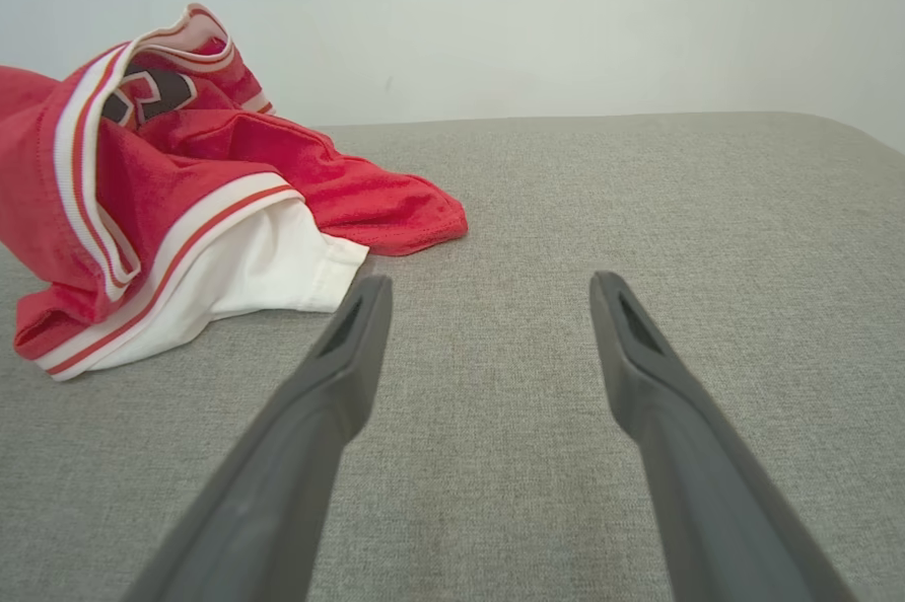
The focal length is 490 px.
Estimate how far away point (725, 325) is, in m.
0.231
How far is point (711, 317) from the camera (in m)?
0.235
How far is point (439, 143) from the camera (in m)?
0.413
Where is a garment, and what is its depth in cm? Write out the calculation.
Position in the image: (157, 195)
Edges: (159, 31), (235, 314)
Apparent size = sqrt((235 - 159)^2 + (314 - 31)^2) = 293 px
True size: about 14.1 cm
Distance from the camera = focal length * true size / apparent size = 490 * 14.1 / 293 = 23.6 cm
